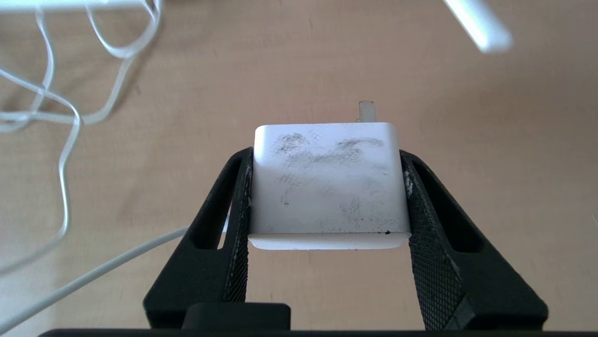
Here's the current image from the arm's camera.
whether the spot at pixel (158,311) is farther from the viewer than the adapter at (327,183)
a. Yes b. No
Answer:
b.
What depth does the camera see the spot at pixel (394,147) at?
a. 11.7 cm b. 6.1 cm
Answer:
a.
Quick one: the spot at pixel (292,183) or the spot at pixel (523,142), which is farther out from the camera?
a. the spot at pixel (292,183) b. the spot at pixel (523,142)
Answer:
b.
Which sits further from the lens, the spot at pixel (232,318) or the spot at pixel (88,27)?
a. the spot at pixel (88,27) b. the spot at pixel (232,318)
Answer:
a.
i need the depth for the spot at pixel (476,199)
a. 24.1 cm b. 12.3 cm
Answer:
a.
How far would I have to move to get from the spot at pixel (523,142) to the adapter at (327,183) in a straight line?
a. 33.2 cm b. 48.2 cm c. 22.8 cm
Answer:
c.
